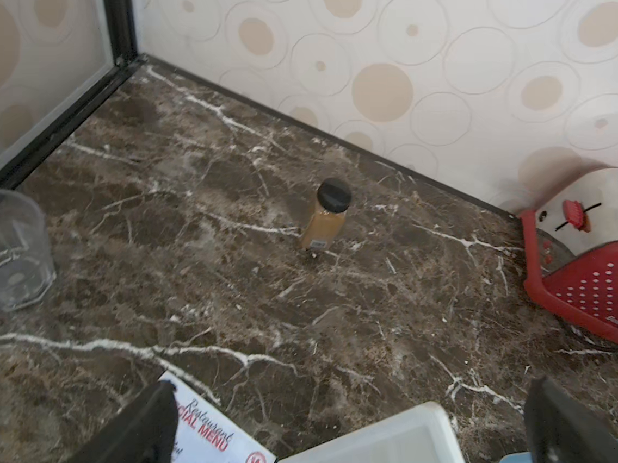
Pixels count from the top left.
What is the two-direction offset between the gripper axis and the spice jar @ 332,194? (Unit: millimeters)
You'd move 18 mm left and 112 mm down.
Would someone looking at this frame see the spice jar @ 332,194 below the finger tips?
No.
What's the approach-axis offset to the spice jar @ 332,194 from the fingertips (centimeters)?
Around 33.5 cm forward.
